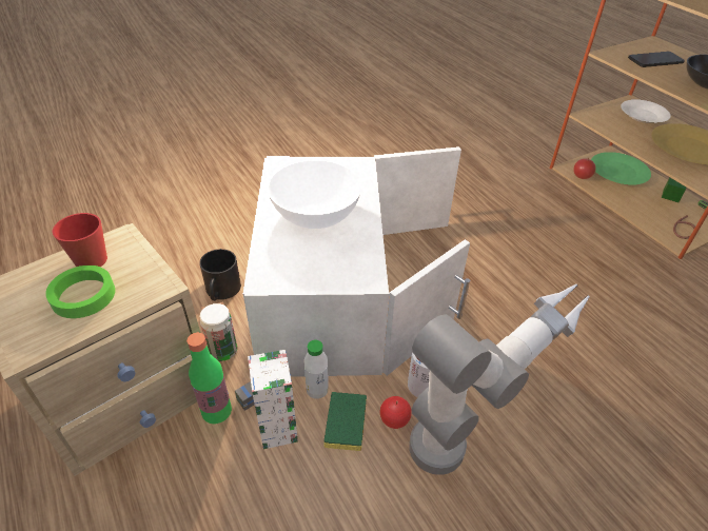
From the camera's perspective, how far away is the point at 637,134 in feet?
5.186

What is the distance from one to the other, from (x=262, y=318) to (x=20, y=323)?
1.286ft

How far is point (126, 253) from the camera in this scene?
1012 mm

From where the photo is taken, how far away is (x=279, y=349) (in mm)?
1119

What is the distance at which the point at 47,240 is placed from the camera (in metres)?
1.493

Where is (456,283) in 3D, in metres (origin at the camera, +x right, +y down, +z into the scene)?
(0.226, 0.041, 1.192)

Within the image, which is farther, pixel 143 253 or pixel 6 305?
pixel 143 253

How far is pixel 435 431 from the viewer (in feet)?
3.113

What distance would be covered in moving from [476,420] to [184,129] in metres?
1.463

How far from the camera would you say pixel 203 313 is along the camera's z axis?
3.760ft

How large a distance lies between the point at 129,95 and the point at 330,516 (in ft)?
5.779

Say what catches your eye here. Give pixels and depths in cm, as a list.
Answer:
- cup [85, 247]: 93.4 cm
- mug [221, 280]: 130.4 cm
- sponge [346, 421]: 108.0 cm
- box [273, 398]: 95.6 cm

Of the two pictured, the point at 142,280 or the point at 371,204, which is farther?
the point at 371,204

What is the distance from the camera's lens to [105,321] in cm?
89.4

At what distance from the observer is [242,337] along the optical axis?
126.3 centimetres

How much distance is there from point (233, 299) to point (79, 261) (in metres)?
0.438

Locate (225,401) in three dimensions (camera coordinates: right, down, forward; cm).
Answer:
(-25.0, 26.8, 108.2)

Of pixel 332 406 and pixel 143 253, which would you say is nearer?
pixel 143 253
